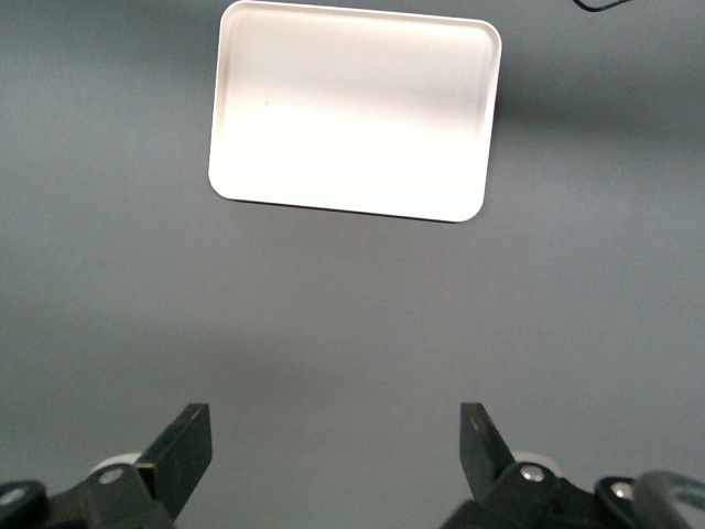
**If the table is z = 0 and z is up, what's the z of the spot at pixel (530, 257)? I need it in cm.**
0.0 cm

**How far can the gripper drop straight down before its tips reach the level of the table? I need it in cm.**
43.6 cm

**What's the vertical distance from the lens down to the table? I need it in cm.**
58.5 cm

